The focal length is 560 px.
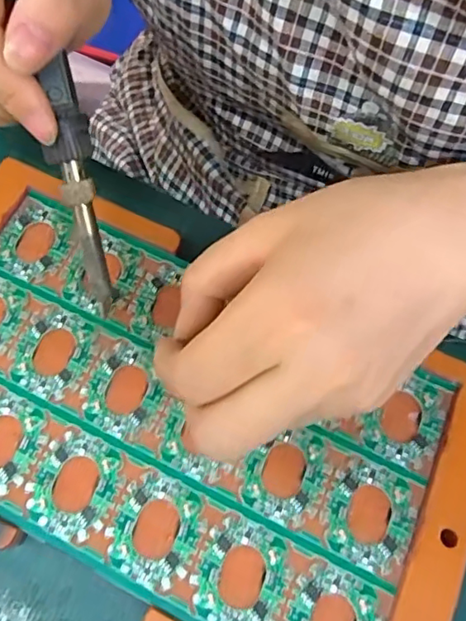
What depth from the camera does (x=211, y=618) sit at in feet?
0.675

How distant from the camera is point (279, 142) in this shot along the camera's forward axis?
28.8 centimetres

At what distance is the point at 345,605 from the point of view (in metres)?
0.211

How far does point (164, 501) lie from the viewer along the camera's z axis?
0.708 ft

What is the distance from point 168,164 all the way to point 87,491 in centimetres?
22.0

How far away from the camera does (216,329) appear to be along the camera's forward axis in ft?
0.562

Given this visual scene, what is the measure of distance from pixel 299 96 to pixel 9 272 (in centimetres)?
14.4

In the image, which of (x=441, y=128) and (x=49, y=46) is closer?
(x=49, y=46)

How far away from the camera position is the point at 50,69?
0.182m

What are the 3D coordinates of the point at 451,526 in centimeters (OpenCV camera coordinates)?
(7.8, 7.7, 21.9)

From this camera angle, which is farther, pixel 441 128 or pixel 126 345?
pixel 126 345

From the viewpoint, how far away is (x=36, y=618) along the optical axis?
0.209 meters

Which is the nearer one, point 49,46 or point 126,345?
point 49,46

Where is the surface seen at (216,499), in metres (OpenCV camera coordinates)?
(-0.007, 0.069, 0.218)

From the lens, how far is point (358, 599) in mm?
212

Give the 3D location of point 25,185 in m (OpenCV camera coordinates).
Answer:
(-0.097, -0.059, 0.248)

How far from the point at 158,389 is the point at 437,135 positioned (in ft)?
0.471

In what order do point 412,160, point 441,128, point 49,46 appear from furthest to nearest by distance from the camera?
point 412,160 → point 441,128 → point 49,46

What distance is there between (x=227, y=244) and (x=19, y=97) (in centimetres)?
8.7

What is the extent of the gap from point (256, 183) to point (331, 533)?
20.0 centimetres

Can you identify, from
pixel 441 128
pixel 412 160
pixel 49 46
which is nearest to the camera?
pixel 49 46

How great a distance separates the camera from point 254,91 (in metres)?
0.245

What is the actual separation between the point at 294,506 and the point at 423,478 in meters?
0.052
